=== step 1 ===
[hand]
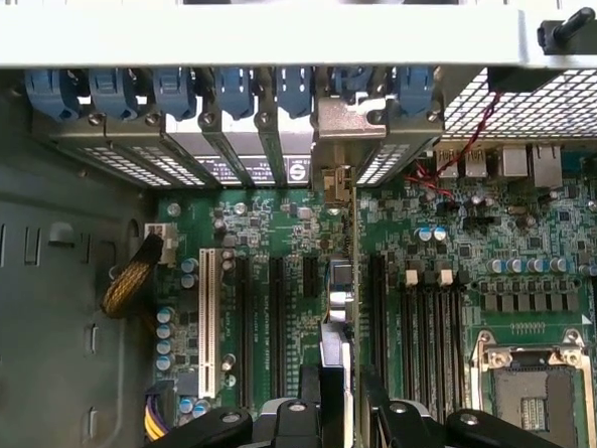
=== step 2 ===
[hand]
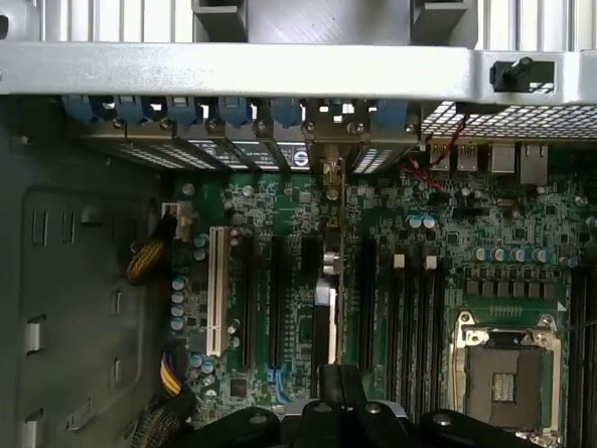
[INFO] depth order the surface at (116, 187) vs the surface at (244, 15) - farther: surface at (244, 15)
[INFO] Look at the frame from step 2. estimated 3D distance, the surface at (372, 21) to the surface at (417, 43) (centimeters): 3.8
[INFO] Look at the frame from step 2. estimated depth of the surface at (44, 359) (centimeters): 16.4
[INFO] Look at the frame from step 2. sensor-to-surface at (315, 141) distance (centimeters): 16.7
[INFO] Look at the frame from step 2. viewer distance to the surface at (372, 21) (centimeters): 29.1
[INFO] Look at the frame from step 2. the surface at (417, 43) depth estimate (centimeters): 29.3
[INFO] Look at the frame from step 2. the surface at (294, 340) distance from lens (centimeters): 27.5
